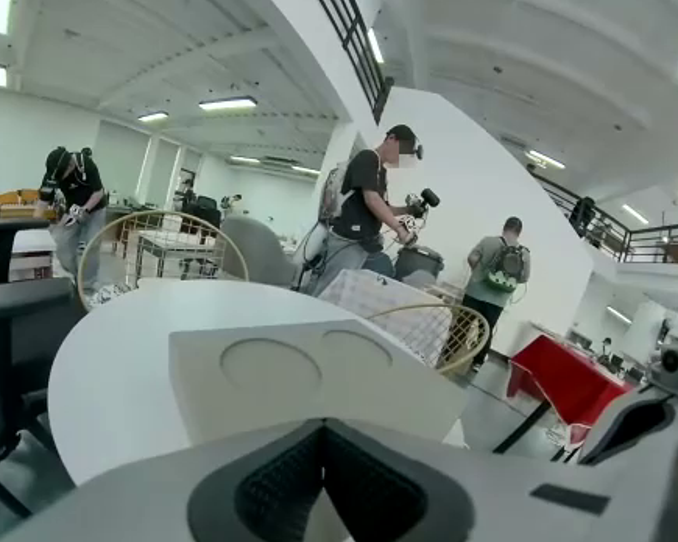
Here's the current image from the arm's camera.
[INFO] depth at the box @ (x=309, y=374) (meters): 0.172
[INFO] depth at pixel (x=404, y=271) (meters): 2.871
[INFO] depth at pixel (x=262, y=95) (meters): 3.139
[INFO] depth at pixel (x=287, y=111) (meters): 3.561
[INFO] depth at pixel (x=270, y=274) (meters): 1.056
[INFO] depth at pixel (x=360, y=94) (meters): 2.779
